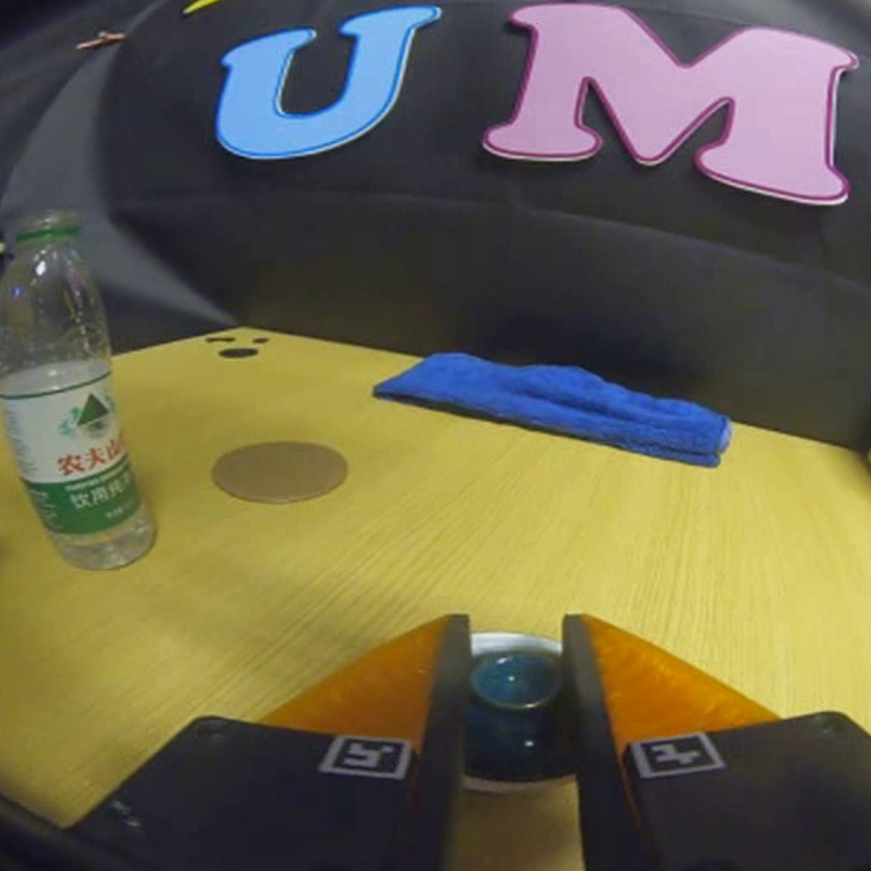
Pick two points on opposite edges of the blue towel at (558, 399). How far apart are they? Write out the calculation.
True size ≈ 38.7 cm
Endpoints: (412, 368), (728, 436)
Apparent size = sqrt((728 - 412)^2 + (436 - 368)^2) = 323 px
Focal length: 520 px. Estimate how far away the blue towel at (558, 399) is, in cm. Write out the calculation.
Distance = focal length * true size / apparent size = 520 * 38.7 / 323 = 62.3 cm
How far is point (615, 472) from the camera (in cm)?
46.8
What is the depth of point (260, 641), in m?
0.22
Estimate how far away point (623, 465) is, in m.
0.49
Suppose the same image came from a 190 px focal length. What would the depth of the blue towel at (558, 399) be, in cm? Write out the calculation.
Distance = focal length * true size / apparent size = 190 * 38.7 / 323 = 22.8 cm
